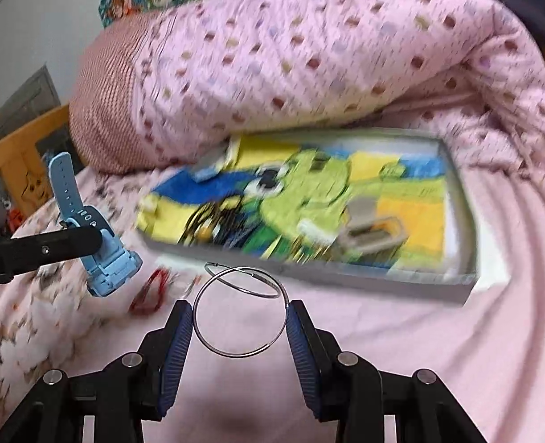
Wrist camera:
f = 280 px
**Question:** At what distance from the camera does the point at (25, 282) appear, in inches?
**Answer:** 10.8 inches

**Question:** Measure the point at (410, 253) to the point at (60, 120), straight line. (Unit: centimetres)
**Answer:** 78.5 centimetres

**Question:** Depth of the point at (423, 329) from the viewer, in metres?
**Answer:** 0.167 metres

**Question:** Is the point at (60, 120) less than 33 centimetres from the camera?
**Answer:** no

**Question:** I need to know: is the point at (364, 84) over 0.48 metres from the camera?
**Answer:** no

